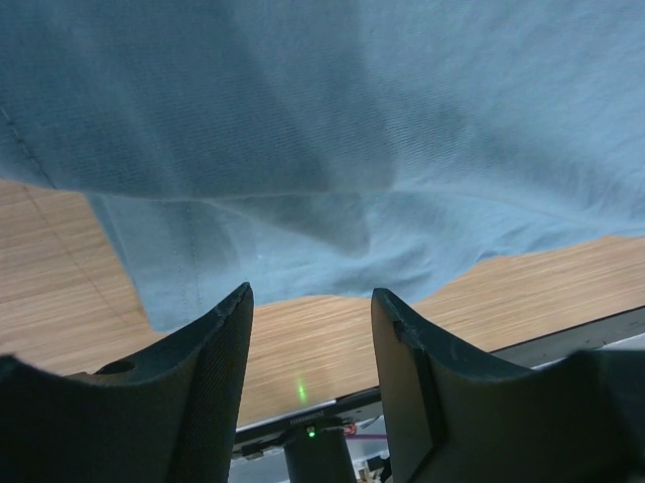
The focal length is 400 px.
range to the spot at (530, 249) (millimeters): 214
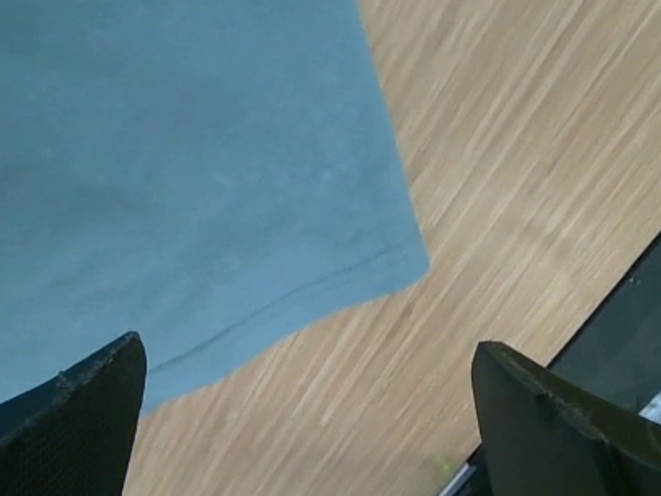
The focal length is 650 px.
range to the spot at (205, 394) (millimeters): 301
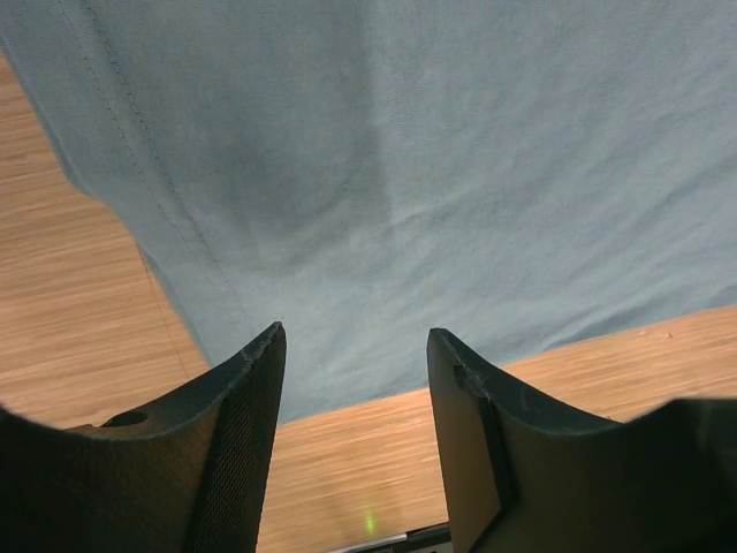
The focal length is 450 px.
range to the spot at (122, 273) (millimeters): 172
